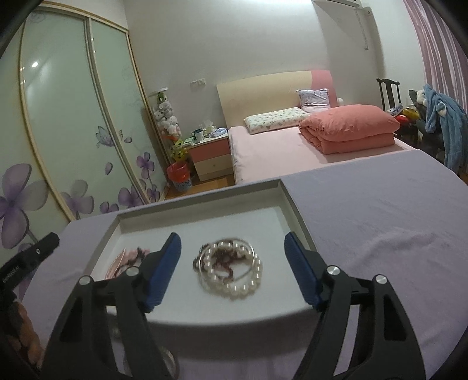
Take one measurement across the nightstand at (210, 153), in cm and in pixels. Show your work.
Physical span ≈ 46.3 cm
Edges: (206, 137), (216, 177)
Span in the image = √((216 − 206)² + (177 − 137)²) = 41 px
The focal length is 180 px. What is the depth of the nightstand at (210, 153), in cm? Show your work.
Depth = focal length × physical span / span in the image = 180 × 46.3 / 41 = 203.3 cm
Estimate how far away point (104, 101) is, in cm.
105.0
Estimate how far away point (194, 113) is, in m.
1.98
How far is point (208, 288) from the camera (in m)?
0.18
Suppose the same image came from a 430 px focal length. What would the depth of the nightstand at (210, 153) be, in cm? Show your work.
Depth = focal length × physical span / span in the image = 430 × 46.3 / 41 = 485.6 cm
